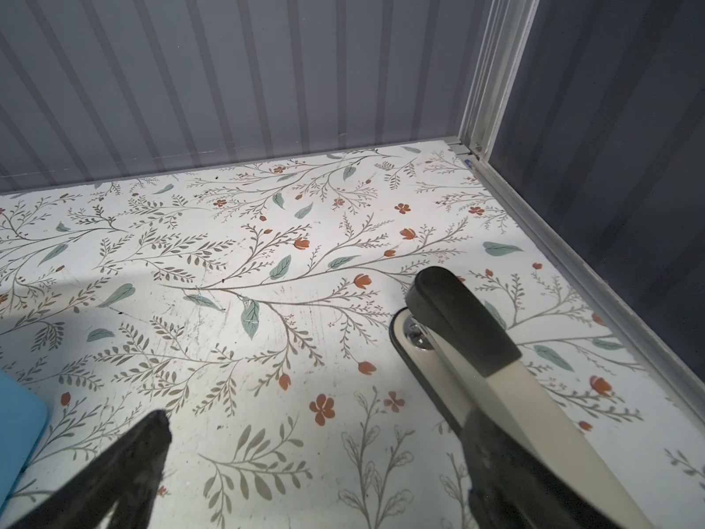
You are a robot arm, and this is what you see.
**Question:** Find the distance between pixel (x=585, y=39) and the camera.
**Answer:** roughly 31 cm

**Question:** Between pixel (x=157, y=100) and pixel (x=649, y=20), which is nearer the lens?
**Answer:** pixel (x=649, y=20)

**Question:** Is pixel (x=318, y=253) or pixel (x=373, y=197) the nearer one?
**Answer:** pixel (x=318, y=253)

**Question:** Checking: how far is pixel (x=392, y=135) from my camera right now?
**Answer:** roughly 47 cm

**Question:** What depth would a depth sensor at the camera report for pixel (x=519, y=32)?
**Answer:** roughly 38 cm

**Question:** How far does pixel (x=318, y=253) sit from pixel (x=649, y=20)?
**Answer:** roughly 31 cm

**Question:** what is distance between pixel (x=585, y=39) and pixel (x=373, y=197)
**Answer:** roughly 24 cm

